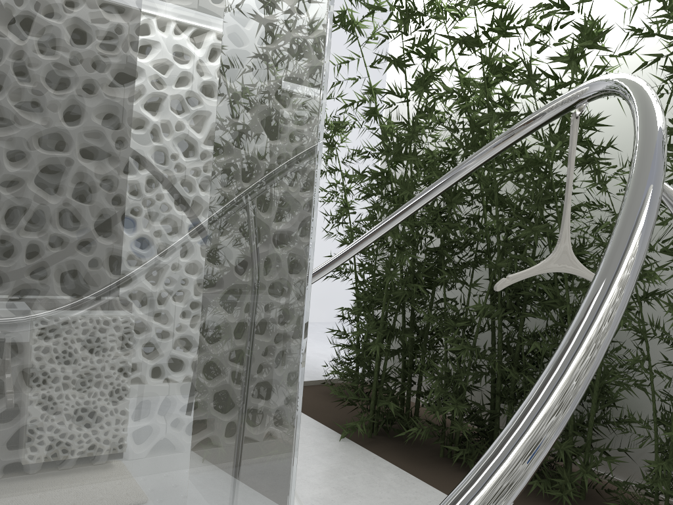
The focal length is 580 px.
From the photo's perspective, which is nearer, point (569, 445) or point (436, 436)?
point (569, 445)

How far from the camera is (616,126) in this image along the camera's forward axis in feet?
13.2

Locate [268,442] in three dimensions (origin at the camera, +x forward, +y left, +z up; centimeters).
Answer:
(163, 19, -53)

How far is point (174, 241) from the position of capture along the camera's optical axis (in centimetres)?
144

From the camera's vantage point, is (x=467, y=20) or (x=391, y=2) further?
(x=391, y=2)

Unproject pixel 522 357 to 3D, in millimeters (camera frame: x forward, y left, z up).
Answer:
(3913, -1251, -704)

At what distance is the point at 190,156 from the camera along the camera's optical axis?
4.76 ft

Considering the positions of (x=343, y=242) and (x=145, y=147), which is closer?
(x=145, y=147)

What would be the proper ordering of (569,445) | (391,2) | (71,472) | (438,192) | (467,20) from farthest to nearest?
(391,2)
(467,20)
(569,445)
(438,192)
(71,472)

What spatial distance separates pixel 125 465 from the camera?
4.62 ft

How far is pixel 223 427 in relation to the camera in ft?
5.08

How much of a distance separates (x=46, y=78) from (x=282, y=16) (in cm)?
63

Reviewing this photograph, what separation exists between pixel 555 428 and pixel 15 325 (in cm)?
110

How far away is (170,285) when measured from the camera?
1.44m

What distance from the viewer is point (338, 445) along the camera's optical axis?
408 centimetres

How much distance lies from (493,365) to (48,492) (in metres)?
3.05

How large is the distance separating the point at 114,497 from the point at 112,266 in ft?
1.82

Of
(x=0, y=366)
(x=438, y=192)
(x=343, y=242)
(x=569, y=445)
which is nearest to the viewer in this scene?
(x=0, y=366)

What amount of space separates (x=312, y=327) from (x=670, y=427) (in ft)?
21.9

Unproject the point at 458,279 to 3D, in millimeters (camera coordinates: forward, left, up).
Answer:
(4171, -873, -195)

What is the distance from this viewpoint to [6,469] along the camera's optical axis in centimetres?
126

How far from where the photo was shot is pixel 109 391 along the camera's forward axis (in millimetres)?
1376

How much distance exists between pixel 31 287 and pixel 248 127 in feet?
2.12
